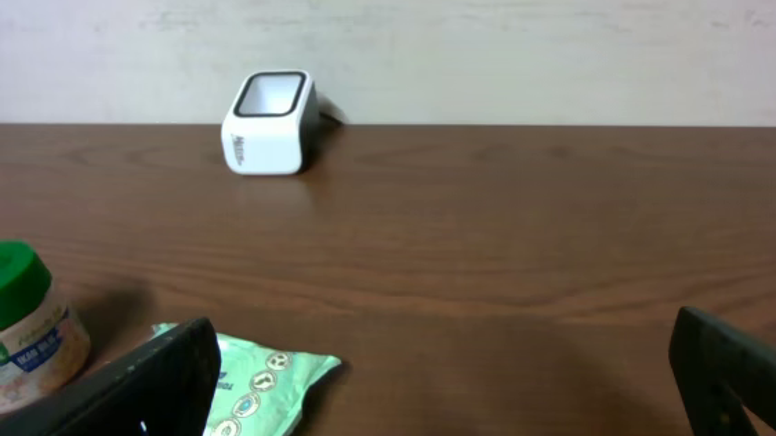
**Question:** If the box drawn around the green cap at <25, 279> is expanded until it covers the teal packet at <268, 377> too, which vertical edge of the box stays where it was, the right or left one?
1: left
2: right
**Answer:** 1

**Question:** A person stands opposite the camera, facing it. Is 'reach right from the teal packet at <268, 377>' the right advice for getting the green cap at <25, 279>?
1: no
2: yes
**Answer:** 2

